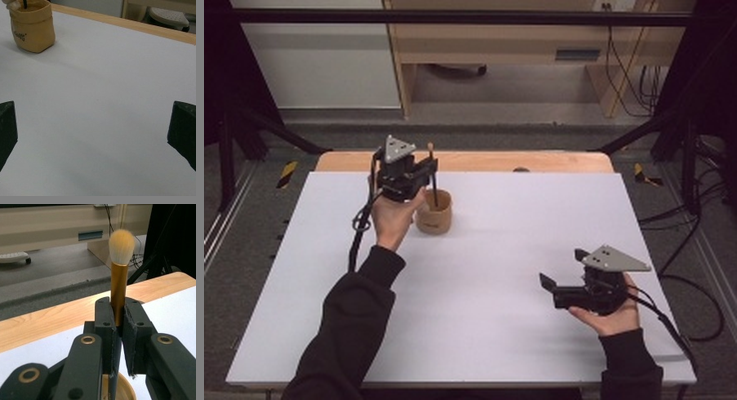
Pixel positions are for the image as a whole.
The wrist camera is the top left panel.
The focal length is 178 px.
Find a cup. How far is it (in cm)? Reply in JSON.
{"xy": [30, 28], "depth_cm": 30.4}
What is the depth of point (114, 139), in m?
0.20
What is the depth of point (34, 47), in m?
0.33
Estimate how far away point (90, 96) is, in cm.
25.2
